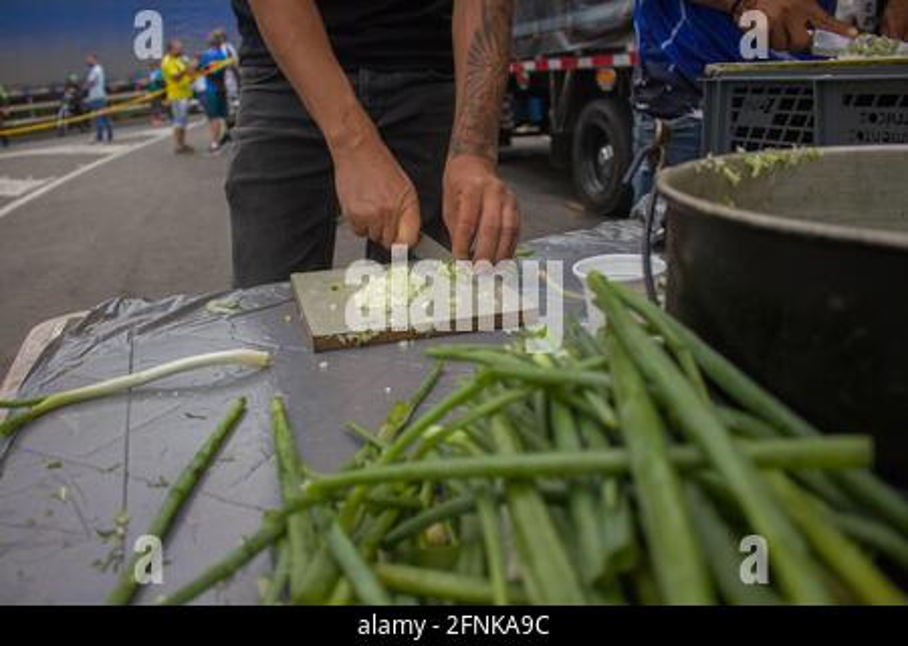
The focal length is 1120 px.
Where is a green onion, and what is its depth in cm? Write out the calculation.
Position in the image: (178, 499)
Edge pixels: (111, 604), (241, 400)
Size in the image = √((241 − 111)² + (604 − 400)²) = 242 px
Real size ≈ 21.5 cm
Depth = focal length × real size / size in the image = 1120 × 21.5 / 242 = 99.5 cm
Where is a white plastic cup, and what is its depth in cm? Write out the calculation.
Position in the image: (618, 275)
Edge pixels: (584, 295), (658, 257)
Size in the image = √((658 − 584)² + (295 − 257)²) = 83 px
Real size ≈ 10.0 cm
Depth = focal length × real size / size in the image = 1120 × 10.0 / 83 = 134.9 cm
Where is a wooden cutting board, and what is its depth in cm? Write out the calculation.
Position in the image: (342, 336)
Edge pixels: (299, 307), (533, 321)
Size in the image = √((533 − 299)² + (321 − 307)²) = 234 px
Real size ≈ 28.2 cm
Depth = focal length × real size / size in the image = 1120 × 28.2 / 234 = 135.0 cm
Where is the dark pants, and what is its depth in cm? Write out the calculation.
Position in the image: (305, 168)
Edge pixels: (231, 225), (452, 87)
Size in the image = √((452 − 231)² + (225 − 87)²) = 261 px
Real size ≈ 38.7 cm
Depth = focal length × real size / size in the image = 1120 × 38.7 / 261 = 166.1 cm
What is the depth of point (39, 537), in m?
0.980
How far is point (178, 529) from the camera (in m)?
0.978
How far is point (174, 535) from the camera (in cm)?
97.1
